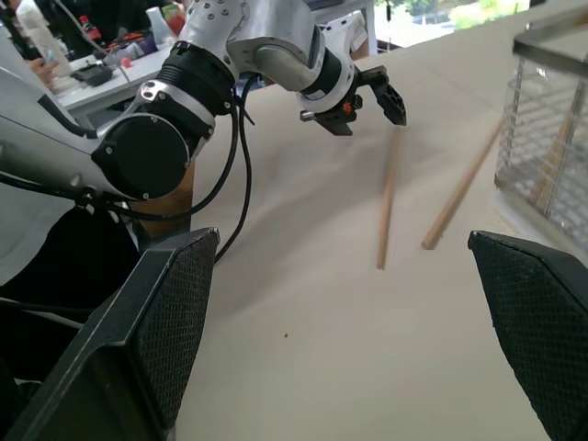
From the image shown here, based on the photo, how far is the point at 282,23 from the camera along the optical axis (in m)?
0.297

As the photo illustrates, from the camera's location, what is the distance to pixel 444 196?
34.4 centimetres

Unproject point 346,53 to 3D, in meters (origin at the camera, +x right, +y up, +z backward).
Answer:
(0.058, 0.167, -0.364)

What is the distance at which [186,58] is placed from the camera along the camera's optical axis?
296 mm

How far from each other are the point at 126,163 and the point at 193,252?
223 mm

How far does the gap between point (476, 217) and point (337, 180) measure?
0.145 meters

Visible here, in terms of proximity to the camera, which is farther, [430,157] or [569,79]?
[430,157]

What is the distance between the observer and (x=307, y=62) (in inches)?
12.58

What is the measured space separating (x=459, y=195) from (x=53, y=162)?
1.130 feet

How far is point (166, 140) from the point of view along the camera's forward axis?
28.5 cm

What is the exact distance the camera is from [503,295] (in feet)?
0.280

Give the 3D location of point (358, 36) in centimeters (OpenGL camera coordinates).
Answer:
(7.5, 19.8, -39.0)

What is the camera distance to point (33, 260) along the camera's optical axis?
0.346 metres

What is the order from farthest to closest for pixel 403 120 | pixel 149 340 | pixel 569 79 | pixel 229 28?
pixel 403 120 → pixel 229 28 → pixel 569 79 → pixel 149 340

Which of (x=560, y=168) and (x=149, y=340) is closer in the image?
(x=149, y=340)

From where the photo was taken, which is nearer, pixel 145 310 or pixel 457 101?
pixel 145 310

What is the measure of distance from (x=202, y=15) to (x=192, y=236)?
0.272 m

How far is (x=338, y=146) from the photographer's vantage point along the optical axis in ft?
1.472

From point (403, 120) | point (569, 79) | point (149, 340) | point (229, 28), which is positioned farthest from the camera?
point (403, 120)

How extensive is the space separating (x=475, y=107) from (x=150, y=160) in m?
0.393

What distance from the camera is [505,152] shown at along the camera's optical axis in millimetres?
300

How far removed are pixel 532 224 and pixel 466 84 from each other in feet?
0.955

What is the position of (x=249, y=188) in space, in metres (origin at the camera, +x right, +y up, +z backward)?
(-0.044, 0.035, -0.408)
